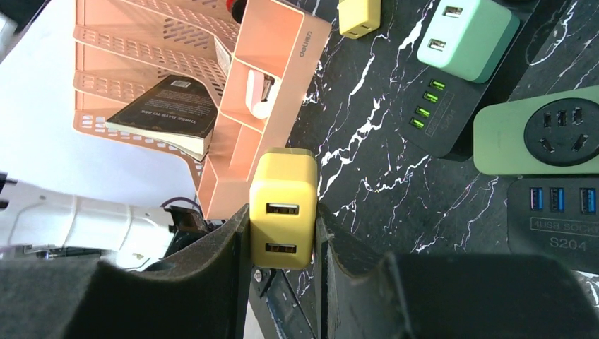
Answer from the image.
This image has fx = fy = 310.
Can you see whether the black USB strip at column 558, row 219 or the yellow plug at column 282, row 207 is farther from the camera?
Probably the black USB strip.
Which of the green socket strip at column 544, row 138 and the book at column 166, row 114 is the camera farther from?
I think the book.
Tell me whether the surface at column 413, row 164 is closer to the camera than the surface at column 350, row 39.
Yes
